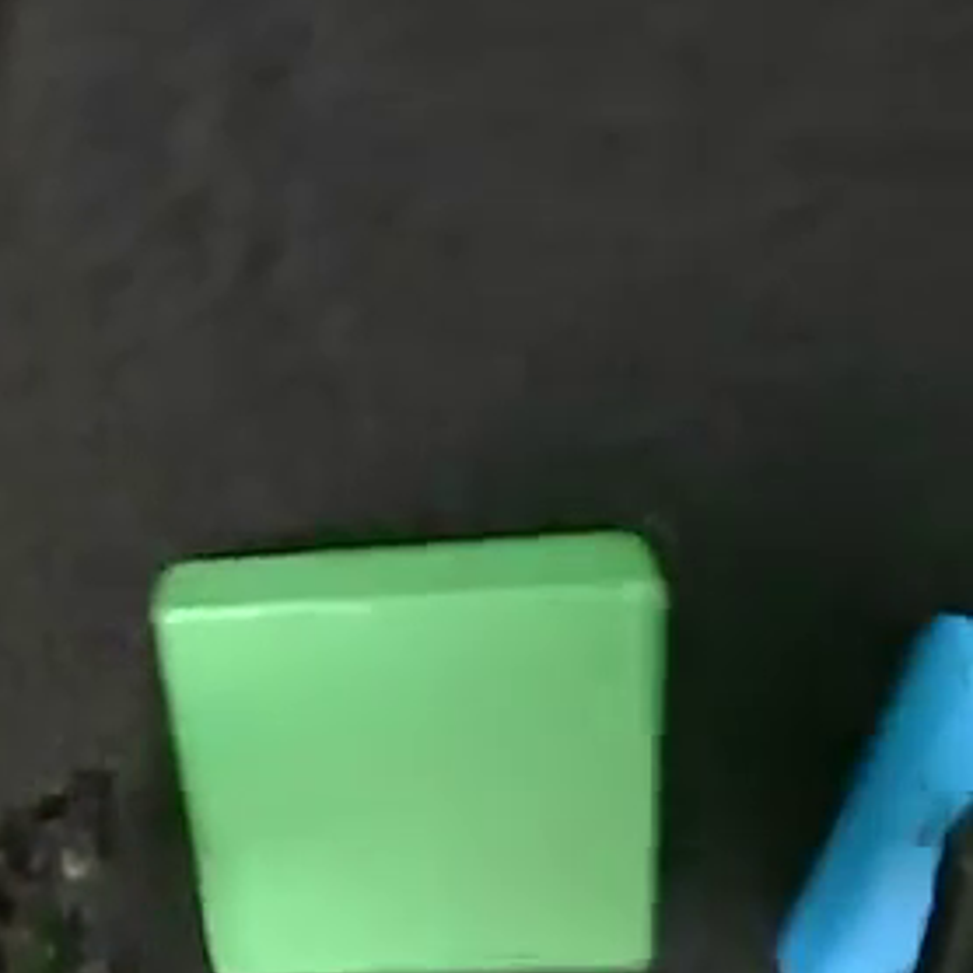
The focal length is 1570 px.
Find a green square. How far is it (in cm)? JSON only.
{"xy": [418, 729], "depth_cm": 11.8}
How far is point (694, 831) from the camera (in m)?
0.132
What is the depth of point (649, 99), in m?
0.105
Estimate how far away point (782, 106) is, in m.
0.105
